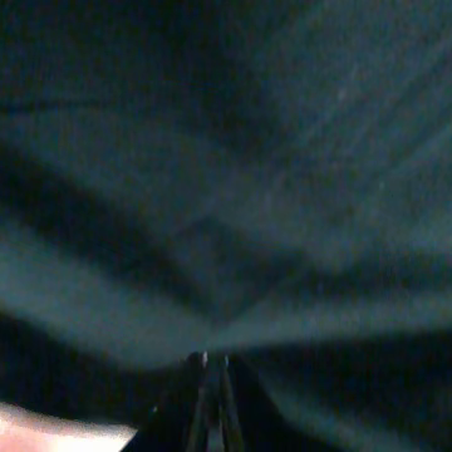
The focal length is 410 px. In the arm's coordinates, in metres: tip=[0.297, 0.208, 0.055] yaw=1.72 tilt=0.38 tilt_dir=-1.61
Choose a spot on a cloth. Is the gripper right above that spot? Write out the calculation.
Cloth: at (291, 182)
Going straight down, the gripper lands at: (285, 251)
Error right in the picture: about 0.001 m
Error up in the picture: about 0.028 m
Picture right, in the arm's axes = (cos(yaw), sin(yaw)) = (cos(1.72), sin(1.72)) = (-0.149, 0.989)
Picture up, in the arm's axes = (-sin(yaw), cos(yaw)) = (-0.989, -0.149)
Move = error right * picture right + error up * picture up = 0.001 * (-0.149, 0.989) + 0.028 * (-0.989, -0.149) = (-0.028, -0.003) m
Target = tip + move = (0.297, 0.208) + (-0.028, -0.003) = (0.269, 0.205) m
Distance to move = sqrt((-0.028)^2 + (-0.003)^2) = 0.028 m
Lined up (within 0.02 m)? 0.028 >= 0.02, so no
